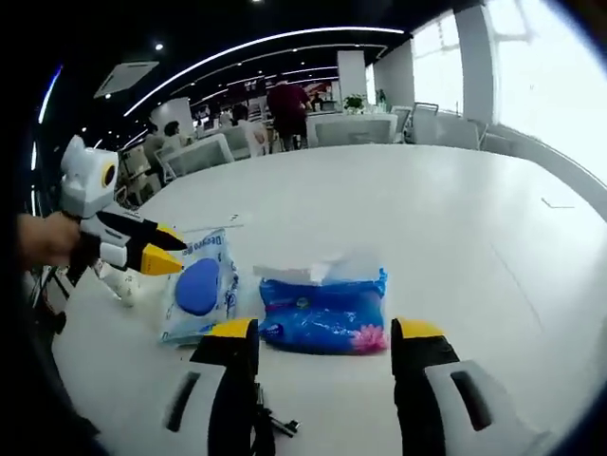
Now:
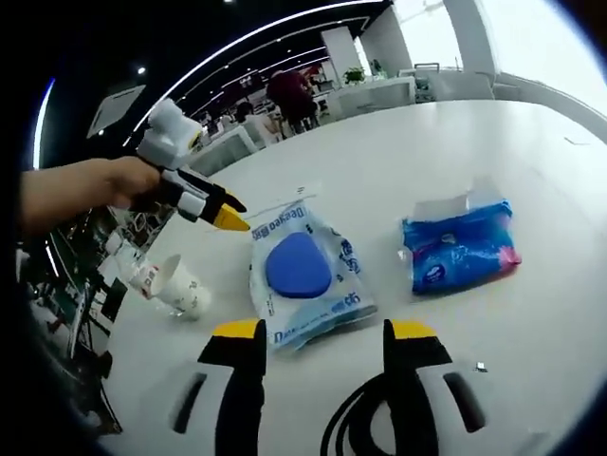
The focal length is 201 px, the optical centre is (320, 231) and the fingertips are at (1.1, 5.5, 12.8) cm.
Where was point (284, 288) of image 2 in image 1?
[182, 301]
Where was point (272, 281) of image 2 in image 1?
[177, 294]
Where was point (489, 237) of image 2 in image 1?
[357, 312]
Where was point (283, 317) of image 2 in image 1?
[172, 323]
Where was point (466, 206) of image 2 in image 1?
[312, 279]
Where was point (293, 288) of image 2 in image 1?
[187, 303]
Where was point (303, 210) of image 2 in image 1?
[222, 239]
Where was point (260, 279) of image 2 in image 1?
[171, 289]
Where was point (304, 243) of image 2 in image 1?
[210, 269]
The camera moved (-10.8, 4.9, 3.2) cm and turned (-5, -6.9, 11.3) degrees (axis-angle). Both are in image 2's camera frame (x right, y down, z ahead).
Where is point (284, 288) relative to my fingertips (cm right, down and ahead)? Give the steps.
Match in image 1: (182, 301)
Lens distortion: too large to triangulate
Depth ≈ 22.6 cm
Right of the camera ≈ -4.3 cm
Down from the camera ≈ 6.6 cm
From the fingertips = (right, down, depth) − fingertips = (-4.3, 6.6, 22.6) − (1.1, 5.5, 12.8) = (-5.4, 1.1, 9.8) cm
Is that point where the fingertips would close? no
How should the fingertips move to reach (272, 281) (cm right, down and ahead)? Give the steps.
Match in image 1: (177, 294)
Lens distortion: too large to triangulate
Depth ≈ 23.9 cm
Right of the camera ≈ -6.0 cm
Down from the camera ≈ 6.2 cm
From the fingertips = (right, down, depth) − fingertips = (-6.0, 6.2, 23.9) − (1.1, 5.5, 12.8) = (-7.1, 0.7, 11.1) cm
Is that point where the fingertips would close? no
